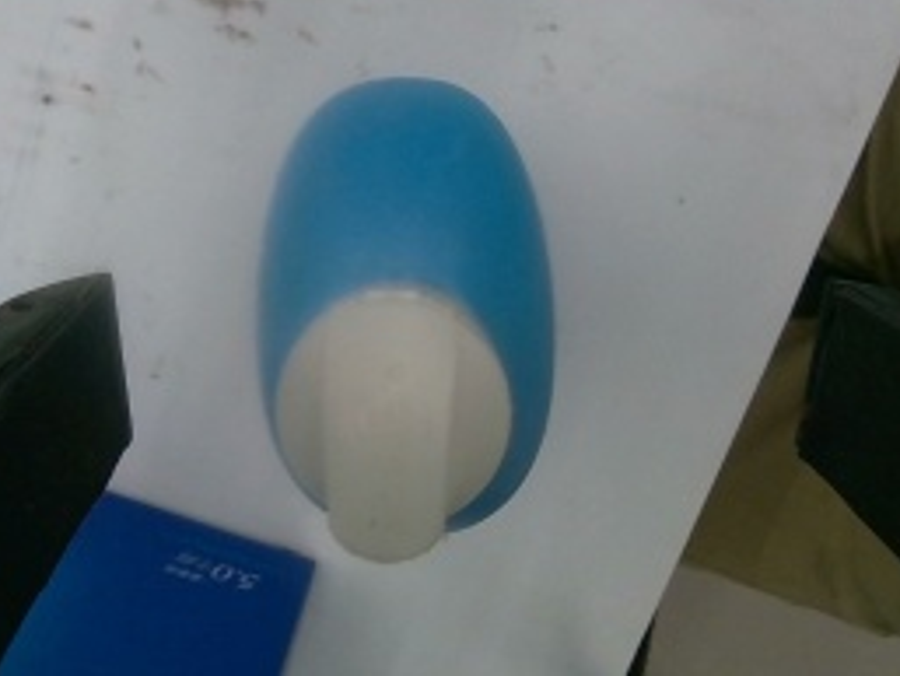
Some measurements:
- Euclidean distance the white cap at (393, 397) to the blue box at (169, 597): 21.0 centimeters.
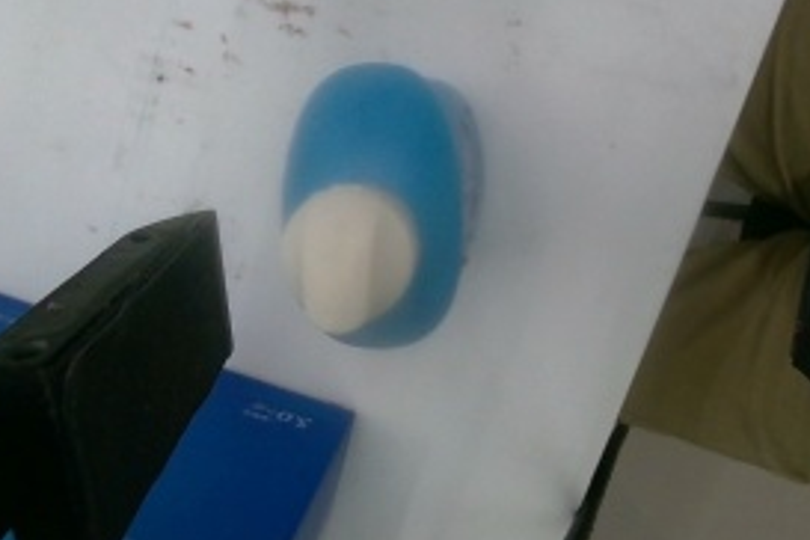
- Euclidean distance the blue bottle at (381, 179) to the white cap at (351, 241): 2.5 centimeters.
